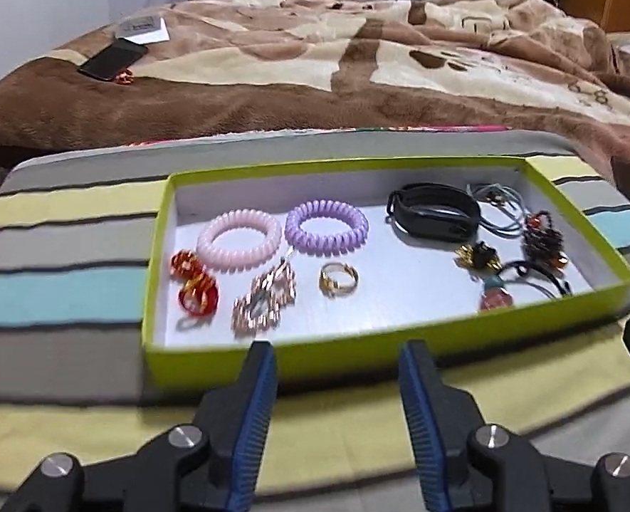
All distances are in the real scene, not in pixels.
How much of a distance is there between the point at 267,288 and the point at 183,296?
4.7cm

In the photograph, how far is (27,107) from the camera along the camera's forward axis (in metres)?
0.576

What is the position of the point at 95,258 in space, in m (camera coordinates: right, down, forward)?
(-0.144, 0.003, 0.263)

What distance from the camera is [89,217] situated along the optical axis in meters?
0.296

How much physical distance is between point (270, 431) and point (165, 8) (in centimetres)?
114.5

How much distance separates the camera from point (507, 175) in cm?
33.0

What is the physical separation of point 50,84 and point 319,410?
72.0cm

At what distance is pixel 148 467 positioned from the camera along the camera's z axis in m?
0.070

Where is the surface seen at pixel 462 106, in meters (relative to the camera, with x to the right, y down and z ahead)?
(0.236, -0.240, 0.649)

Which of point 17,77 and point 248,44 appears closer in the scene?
point 17,77

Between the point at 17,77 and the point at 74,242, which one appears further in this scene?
the point at 17,77

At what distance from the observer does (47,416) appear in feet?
0.576

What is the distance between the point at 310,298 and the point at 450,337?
0.082 m

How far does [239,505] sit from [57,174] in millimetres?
366

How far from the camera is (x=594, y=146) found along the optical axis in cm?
60.6

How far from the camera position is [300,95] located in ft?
2.070

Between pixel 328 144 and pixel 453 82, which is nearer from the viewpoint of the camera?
pixel 328 144

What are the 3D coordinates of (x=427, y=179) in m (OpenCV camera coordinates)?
(0.085, -0.058, 0.321)

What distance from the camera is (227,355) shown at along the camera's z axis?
181 millimetres

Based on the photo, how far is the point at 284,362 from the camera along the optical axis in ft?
0.624

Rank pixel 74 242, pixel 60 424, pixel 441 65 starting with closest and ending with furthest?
1. pixel 60 424
2. pixel 74 242
3. pixel 441 65

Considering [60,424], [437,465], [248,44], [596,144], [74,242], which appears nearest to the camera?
[437,465]

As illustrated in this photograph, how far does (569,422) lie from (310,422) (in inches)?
5.07
